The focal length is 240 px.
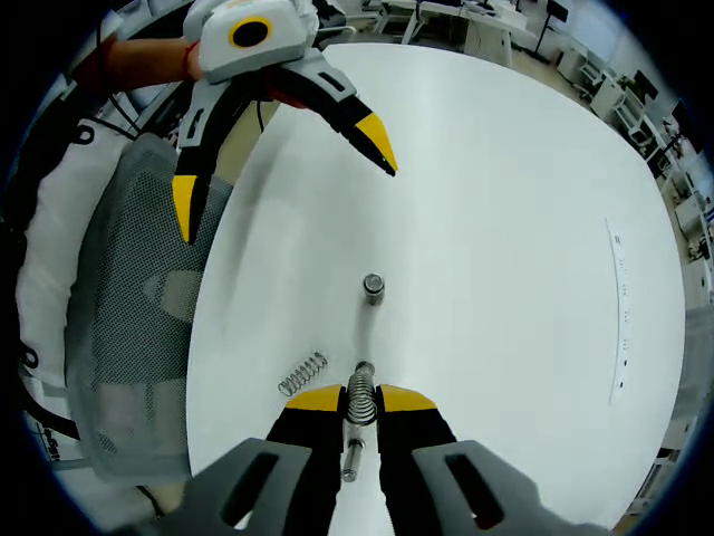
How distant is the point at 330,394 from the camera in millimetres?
94

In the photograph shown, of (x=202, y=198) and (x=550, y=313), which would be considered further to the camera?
(x=550, y=313)

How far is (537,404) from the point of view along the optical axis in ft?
0.57

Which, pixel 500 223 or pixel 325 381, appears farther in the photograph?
pixel 500 223

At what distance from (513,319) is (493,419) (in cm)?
10.5

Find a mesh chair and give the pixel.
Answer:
(134, 335)

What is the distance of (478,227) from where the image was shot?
0.23 metres

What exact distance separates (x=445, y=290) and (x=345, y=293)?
0.317 feet

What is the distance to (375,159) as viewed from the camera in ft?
0.52

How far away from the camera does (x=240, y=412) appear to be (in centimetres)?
19.7

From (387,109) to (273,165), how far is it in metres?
0.19

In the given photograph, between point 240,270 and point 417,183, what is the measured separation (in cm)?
22.3

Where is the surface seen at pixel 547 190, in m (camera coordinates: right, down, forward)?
(0.261, -0.122, 0.238)

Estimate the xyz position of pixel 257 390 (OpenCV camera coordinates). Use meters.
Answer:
(-0.107, 0.116, 0.203)

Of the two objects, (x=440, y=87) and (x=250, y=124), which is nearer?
(x=440, y=87)

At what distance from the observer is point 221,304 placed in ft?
0.75

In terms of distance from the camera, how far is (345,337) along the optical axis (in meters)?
0.21

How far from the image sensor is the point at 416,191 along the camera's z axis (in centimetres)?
24.6
